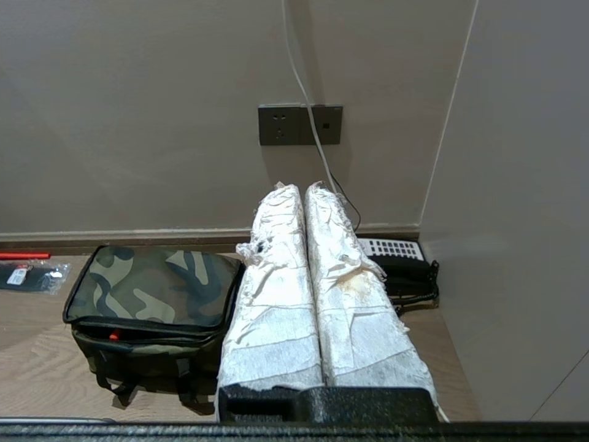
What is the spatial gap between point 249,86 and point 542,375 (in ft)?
2.263

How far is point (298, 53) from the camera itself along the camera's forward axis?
757 mm

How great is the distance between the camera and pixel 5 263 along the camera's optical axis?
1013 mm

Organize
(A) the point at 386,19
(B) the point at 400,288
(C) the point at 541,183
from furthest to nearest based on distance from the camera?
(B) the point at 400,288, (A) the point at 386,19, (C) the point at 541,183

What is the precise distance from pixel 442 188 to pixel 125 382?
786 mm

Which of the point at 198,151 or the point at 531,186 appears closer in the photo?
the point at 531,186

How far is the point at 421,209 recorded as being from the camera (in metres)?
1.027

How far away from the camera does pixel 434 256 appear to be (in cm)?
96.9

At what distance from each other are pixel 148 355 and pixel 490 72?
2.521ft

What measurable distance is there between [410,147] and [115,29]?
2.127 ft

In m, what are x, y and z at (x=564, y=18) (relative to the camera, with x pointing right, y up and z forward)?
(0.336, 0.253, 0.516)

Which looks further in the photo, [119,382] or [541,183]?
[119,382]

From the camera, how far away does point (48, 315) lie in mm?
901

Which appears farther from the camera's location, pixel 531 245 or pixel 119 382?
pixel 119 382

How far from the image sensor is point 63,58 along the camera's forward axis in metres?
0.731

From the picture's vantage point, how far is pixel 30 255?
1030mm

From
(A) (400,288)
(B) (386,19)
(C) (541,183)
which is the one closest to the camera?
(C) (541,183)

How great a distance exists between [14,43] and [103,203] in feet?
1.278

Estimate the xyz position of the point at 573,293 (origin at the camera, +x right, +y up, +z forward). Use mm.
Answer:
(345, -89, 510)

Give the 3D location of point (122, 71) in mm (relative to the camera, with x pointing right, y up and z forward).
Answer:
(-338, 293, 754)

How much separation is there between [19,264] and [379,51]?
1.031 meters

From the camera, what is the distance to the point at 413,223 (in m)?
1.057

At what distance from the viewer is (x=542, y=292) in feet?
1.866
